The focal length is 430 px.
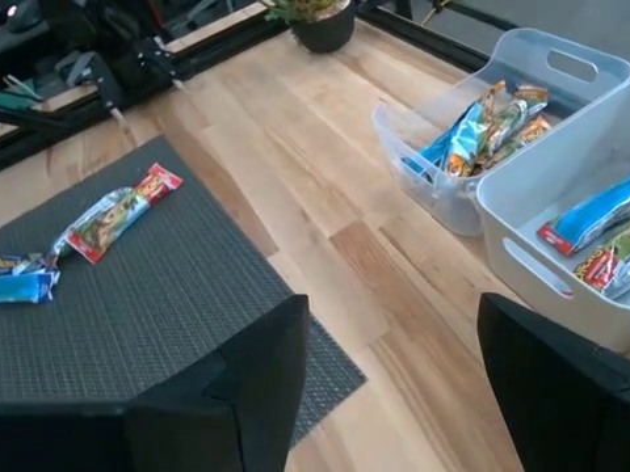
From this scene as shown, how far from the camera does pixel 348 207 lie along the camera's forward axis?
433mm

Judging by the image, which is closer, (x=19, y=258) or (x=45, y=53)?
(x=19, y=258)

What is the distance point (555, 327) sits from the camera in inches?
3.07

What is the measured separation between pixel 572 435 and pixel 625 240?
0.30 metres

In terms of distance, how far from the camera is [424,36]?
23.21 inches

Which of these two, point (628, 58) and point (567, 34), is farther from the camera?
point (567, 34)

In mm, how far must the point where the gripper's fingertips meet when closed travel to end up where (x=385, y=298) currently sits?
251

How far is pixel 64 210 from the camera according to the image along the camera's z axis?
0.58 m

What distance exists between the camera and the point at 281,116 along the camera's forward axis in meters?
0.58

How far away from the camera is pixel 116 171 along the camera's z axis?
1.982 ft

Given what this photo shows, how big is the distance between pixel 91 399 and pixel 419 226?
1.065 ft

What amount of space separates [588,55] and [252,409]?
1.419 ft

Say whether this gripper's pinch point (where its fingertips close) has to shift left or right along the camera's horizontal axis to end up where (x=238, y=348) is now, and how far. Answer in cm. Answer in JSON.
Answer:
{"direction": "left", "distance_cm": 3.4}

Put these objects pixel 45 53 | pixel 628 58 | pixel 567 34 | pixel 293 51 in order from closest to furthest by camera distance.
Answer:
pixel 293 51 < pixel 45 53 < pixel 628 58 < pixel 567 34

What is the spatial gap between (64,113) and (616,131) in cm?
76.5

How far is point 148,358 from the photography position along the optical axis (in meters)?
0.39

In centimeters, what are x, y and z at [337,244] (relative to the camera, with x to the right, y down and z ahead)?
(2.3, 0.8, 40.6)

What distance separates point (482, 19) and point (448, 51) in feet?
6.96

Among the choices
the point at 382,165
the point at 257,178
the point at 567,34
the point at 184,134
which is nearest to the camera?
the point at 382,165

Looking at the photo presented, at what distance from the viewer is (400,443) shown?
0.28 metres

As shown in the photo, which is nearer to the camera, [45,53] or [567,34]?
[45,53]

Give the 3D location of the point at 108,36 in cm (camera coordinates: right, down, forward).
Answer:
(-30.5, -29.8, 65.6)

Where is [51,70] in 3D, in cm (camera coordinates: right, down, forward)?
(-56.9, -36.1, 96.9)

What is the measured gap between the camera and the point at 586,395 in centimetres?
5.9

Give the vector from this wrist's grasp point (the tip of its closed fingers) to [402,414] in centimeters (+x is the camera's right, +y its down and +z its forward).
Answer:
(4.0, 10.6, 18.2)

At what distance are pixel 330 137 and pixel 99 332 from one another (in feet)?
1.06

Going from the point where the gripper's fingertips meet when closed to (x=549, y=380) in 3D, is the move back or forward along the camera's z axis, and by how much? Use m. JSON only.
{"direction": "back", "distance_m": 0.039}
